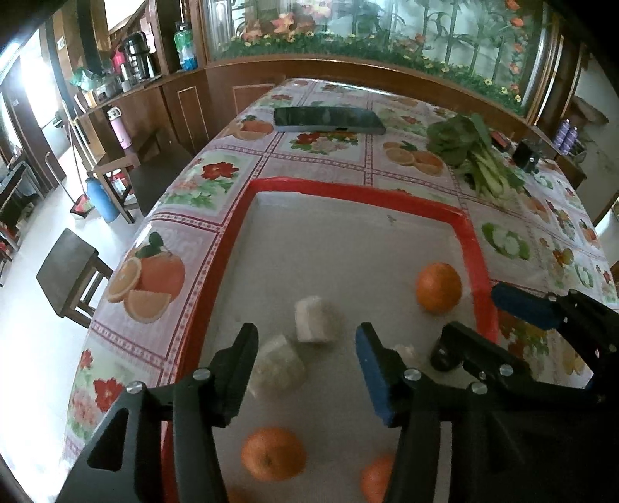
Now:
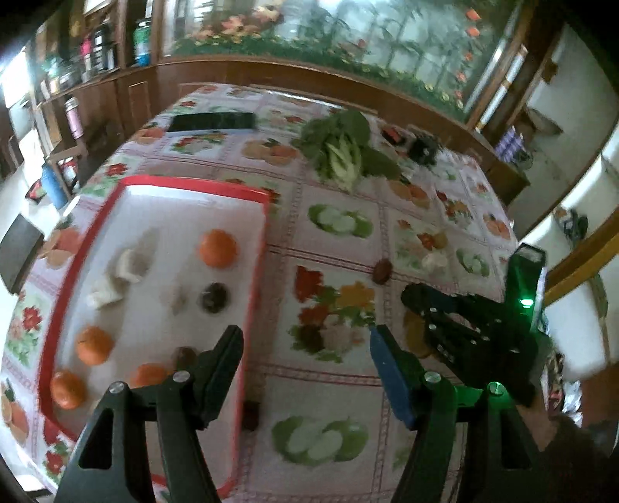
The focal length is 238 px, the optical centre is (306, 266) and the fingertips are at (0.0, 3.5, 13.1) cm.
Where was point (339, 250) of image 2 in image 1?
[517, 276]
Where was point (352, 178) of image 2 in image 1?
[508, 193]
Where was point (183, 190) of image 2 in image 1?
[347, 202]
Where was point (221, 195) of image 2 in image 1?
[403, 210]
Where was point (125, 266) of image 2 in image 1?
[310, 324]
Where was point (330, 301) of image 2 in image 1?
[523, 332]
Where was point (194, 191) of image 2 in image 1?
[364, 204]
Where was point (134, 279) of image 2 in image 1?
[326, 342]
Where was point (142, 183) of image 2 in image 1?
[283, 189]
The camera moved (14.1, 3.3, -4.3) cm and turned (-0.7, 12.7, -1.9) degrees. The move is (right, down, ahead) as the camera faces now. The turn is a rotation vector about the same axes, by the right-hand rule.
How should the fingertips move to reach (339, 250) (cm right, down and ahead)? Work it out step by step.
Same point in image 1: (517, 276)
Lens distortion: too large to triangulate
Depth by eye ~ 26.5 cm
Right of the camera = (x - centre x) * depth / focal length = (339 - 306) * 26.5 / 238 = 3.7 cm
Down from the camera = (y - centre y) * depth / focal length = (250 - 266) * 26.5 / 238 = -1.8 cm
Offset = (right, down, depth) - fingertips = (3.7, -1.8, 26.5) - (0.0, 3.5, 13.1) = (3.7, -5.3, 13.4) cm
Between the fingers? no
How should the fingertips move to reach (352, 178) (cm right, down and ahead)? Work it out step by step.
Same point in image 1: (508, 193)
Lens distortion: too large to triangulate
Depth by eye ~ 29.8 cm
Right of the camera ~ 6.2 cm
Down from the camera ~ -11.8 cm
Offset = (right, down, depth) - fingertips = (6.2, -11.8, 29.8) - (0.0, 3.5, 13.1) = (6.2, -15.3, 16.7) cm
Between the fingers? no
